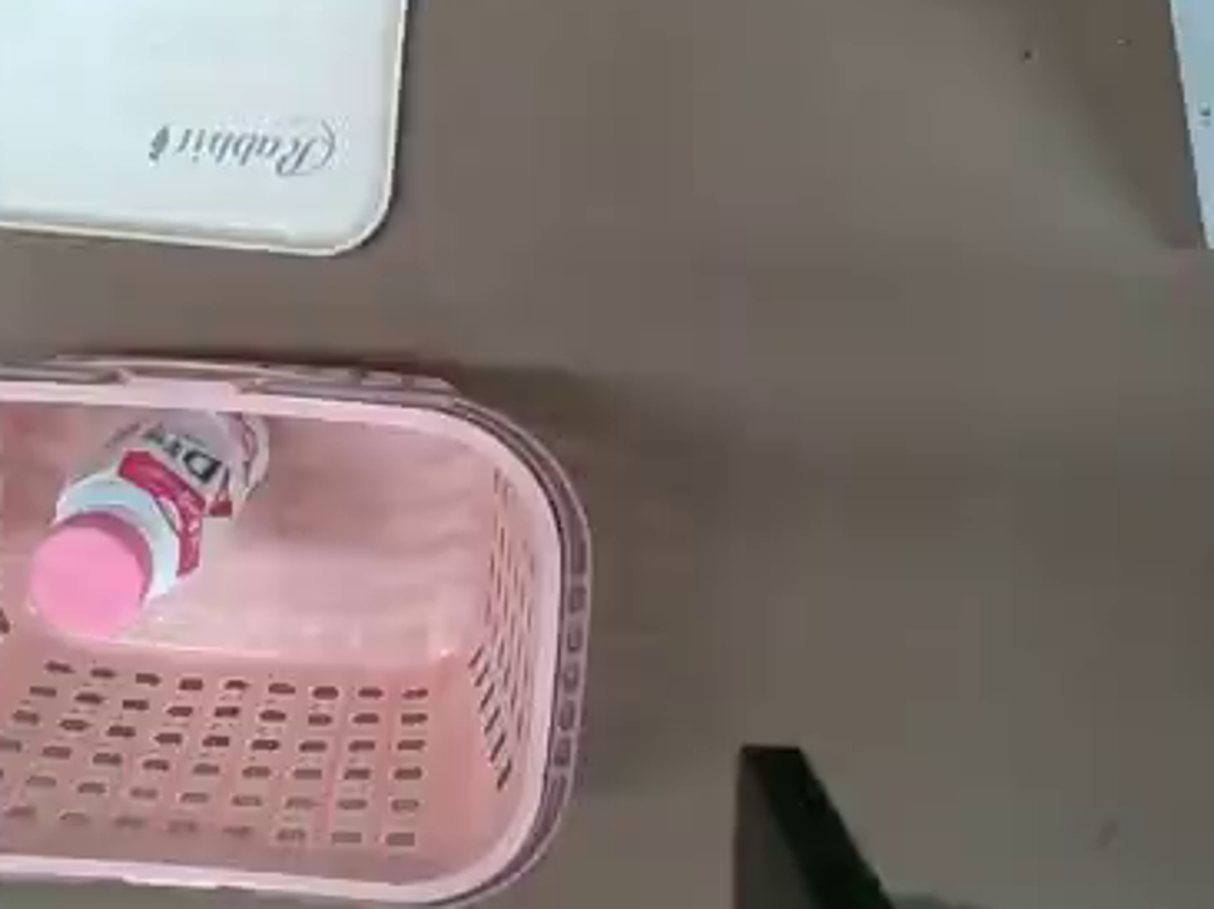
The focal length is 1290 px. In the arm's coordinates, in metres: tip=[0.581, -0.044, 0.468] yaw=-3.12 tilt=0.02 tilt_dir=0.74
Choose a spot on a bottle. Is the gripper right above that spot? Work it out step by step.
Bottle: pixel (137, 519)
Where the gripper would land: (448, 315)
Offset right in the image ≈ -0.105 m
Offset up in the image ≈ -0.052 m
Image right, in the arm's axes = (cos(yaw), sin(yaw)) = (cos(-3.12), sin(-3.12)) = (-1.000, -0.022)
Image up, in the arm's axes = (-sin(yaw), cos(yaw)) = (0.022, -1.000)
Move = offset right · image right + offset up · image up = -0.105 · (-1.000, -0.022) + (-0.052) · (0.022, -1.000) = (0.104, 0.054) m
Goal = tip + move = (0.581, -0.044) + (0.104, 0.054) = (0.685, 0.010) m
Length of the move = √(0.104² + 0.054²) = 0.117 m
Lined up (within 0.02 m)? 0.117 ≥ 0.02, so no
